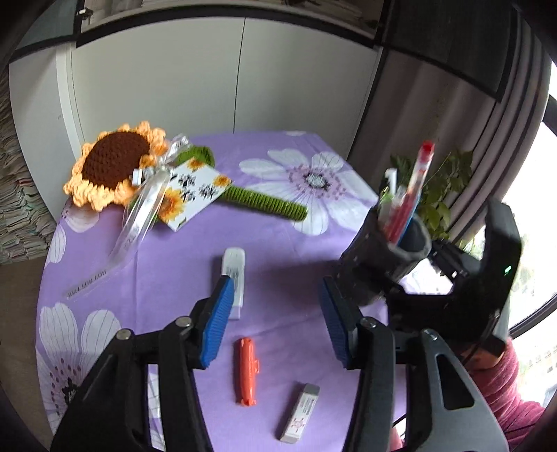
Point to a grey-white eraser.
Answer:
[299, 413]

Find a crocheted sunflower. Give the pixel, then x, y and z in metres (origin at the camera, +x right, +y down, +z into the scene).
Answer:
(115, 167), at (-0.240, -0.088, 0.236)

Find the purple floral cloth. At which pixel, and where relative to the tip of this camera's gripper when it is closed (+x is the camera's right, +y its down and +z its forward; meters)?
(278, 243), offset (-0.001, -0.015, 0.136)

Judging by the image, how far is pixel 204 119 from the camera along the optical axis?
1.903ft

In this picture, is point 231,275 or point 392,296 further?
point 231,275

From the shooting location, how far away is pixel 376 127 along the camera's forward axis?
0.783 metres

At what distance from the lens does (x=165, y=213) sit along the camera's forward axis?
0.233 m

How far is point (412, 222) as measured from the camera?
0.619 feet

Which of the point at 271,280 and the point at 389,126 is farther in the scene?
the point at 389,126

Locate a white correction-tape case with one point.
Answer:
(234, 278)

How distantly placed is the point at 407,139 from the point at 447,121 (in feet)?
0.652

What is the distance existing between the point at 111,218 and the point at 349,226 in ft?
1.176

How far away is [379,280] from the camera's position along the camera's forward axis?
0.554 feet

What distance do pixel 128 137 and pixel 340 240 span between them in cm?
36.6

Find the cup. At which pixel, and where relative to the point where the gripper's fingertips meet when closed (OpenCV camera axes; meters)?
(379,257), offset (0.086, -0.009, 0.037)

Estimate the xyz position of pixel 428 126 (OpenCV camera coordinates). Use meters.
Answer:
(0.528, -0.357, 0.557)

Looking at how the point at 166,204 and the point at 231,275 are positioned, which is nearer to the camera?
the point at 231,275

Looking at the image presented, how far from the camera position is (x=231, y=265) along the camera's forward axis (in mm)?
214

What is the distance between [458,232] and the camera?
21.64 inches

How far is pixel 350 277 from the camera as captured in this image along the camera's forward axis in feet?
0.680

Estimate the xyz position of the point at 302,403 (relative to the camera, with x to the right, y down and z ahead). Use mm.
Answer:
(20, 153, 138)

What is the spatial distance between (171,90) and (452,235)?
1016mm
